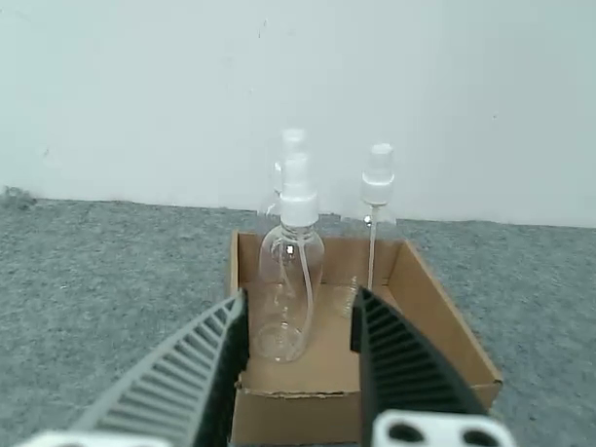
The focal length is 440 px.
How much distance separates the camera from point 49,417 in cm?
29.5

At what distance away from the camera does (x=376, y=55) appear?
496mm

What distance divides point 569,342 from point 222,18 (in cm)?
45.9

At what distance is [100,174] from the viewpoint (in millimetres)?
540

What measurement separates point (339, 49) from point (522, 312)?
1.090ft

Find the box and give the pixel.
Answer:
(413, 314)

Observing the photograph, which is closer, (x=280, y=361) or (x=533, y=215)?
(x=280, y=361)

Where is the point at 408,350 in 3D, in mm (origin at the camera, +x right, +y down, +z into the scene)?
(25, 29, 100)

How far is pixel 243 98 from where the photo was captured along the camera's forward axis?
1.672 feet

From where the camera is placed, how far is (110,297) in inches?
15.17

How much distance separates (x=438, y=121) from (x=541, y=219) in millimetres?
224

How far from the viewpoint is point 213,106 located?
0.51 metres

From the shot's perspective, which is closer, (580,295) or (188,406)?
(188,406)

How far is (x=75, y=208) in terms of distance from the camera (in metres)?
0.50

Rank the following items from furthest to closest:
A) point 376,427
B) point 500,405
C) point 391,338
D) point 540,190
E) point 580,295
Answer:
point 540,190
point 580,295
point 500,405
point 391,338
point 376,427

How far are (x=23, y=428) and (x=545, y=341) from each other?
42.1 cm

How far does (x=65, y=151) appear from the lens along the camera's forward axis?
1.699 ft

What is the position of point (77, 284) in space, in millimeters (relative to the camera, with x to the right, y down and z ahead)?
(-198, 55, 393)
